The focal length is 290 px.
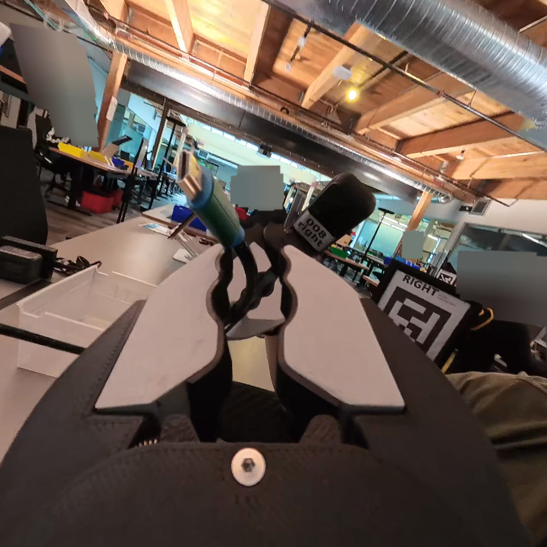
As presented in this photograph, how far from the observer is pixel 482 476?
0.183ft

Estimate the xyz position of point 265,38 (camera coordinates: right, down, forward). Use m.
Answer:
(-0.130, -3.611, 4.335)

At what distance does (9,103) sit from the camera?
3215mm

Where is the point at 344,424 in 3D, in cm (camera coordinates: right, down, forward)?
(1.5, 3.3, 6.5)

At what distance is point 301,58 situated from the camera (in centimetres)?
460.6

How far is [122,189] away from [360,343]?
5551 mm

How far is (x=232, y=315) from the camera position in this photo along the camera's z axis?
183 mm

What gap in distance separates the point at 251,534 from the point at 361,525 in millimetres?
17

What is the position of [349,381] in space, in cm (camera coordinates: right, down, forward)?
(1.8, 2.6, 7.1)

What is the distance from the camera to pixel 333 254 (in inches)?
197.54

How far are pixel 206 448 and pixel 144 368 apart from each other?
28mm

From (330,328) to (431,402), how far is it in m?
0.029

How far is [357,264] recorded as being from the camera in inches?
197.25

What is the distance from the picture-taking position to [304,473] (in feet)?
0.164

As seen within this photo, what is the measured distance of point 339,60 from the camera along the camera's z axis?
152.25 inches

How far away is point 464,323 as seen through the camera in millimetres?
782
